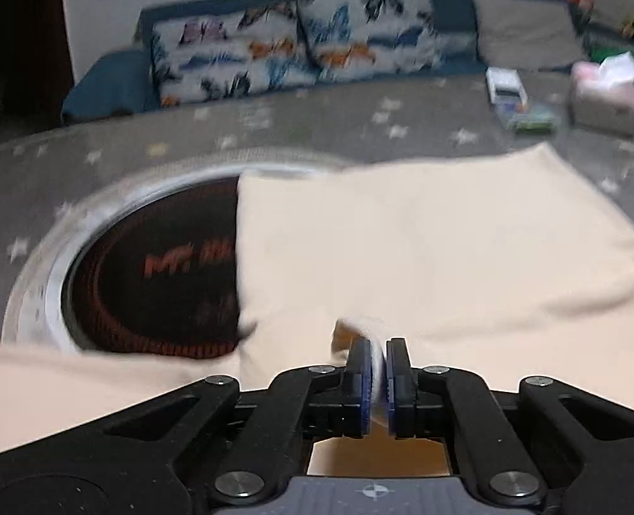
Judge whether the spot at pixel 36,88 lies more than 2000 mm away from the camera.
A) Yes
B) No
A) Yes
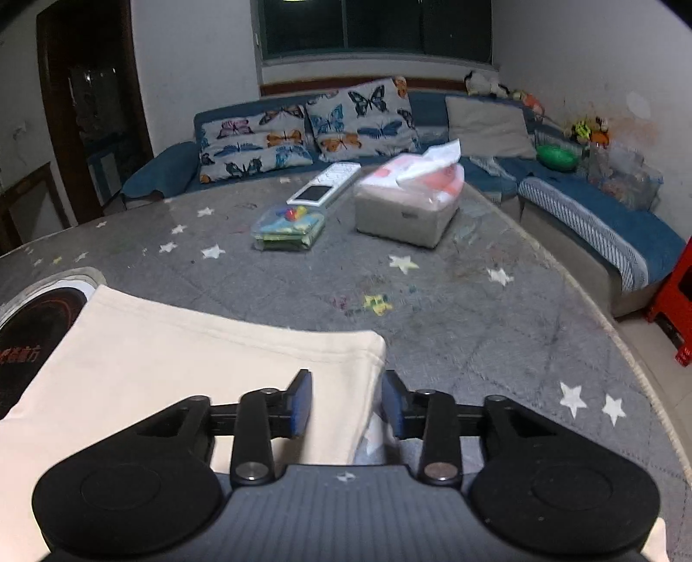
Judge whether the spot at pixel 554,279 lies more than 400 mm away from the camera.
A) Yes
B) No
B) No
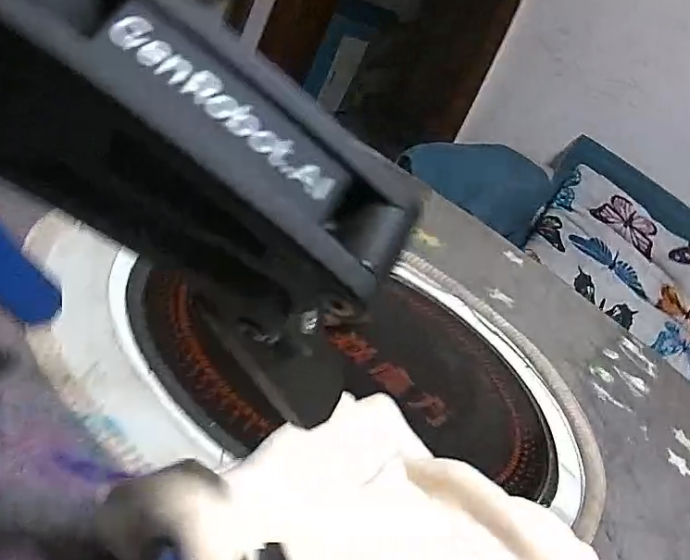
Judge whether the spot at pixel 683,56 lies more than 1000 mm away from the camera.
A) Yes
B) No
A) Yes
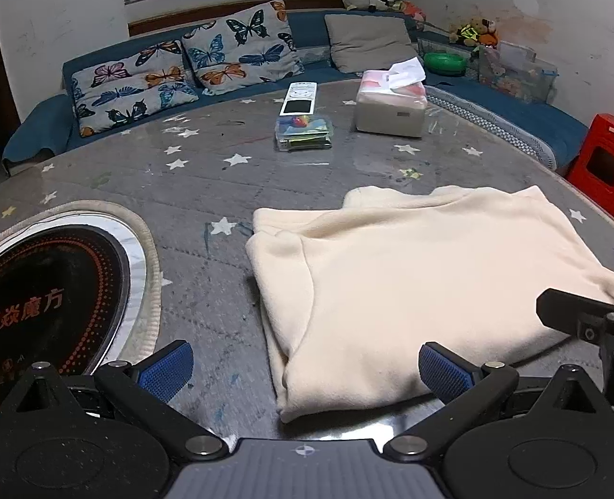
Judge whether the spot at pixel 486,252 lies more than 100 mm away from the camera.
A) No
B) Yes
B) Yes
